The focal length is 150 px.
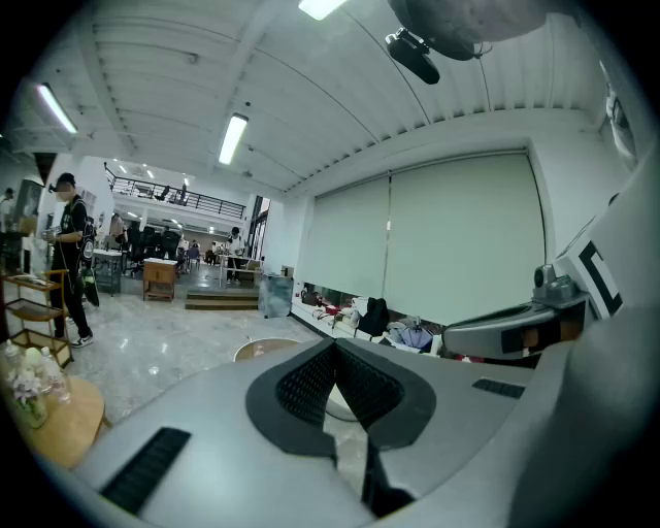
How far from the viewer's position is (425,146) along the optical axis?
136.7cm

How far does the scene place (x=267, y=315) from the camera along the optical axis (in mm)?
2666

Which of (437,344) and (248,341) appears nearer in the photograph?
(437,344)

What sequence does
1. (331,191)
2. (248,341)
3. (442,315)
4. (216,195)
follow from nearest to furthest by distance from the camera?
1. (442,315)
2. (248,341)
3. (331,191)
4. (216,195)

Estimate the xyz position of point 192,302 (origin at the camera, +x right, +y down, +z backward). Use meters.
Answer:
(-2.497, 0.733, -2.205)

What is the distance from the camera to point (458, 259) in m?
1.315

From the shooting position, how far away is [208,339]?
1.506 meters

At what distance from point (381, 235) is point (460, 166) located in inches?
51.24

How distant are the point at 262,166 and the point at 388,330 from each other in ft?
11.421

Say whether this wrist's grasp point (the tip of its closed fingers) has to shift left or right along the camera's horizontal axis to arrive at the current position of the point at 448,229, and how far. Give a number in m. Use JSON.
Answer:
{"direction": "right", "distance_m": 1.239}

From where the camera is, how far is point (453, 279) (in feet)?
4.381

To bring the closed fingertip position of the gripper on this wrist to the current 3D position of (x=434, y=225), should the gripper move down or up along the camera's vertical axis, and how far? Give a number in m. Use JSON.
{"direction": "up", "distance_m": 0.463}

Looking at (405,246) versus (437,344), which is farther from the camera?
(405,246)

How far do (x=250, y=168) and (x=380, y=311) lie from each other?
347.0 cm

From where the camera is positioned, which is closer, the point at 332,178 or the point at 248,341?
the point at 248,341

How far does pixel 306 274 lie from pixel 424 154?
108.64 inches

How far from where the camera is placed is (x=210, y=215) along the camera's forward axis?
15.440ft

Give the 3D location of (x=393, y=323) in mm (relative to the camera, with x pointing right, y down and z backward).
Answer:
(738, 726, -1697)

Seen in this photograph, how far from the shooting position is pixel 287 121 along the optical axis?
1.544 meters

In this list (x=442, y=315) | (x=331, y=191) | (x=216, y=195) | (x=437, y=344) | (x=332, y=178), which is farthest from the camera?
(x=216, y=195)

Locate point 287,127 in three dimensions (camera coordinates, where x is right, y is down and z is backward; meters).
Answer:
(-0.587, -1.813, -1.658)

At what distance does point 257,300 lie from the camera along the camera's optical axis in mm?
3276

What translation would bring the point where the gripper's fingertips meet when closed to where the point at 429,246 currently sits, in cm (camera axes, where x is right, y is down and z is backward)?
(108.2, -22.1, -144.0)

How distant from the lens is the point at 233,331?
6.214 feet

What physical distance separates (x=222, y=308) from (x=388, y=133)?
3.875 metres

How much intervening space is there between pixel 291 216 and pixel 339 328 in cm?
269.2

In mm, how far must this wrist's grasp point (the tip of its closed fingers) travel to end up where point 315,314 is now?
2424
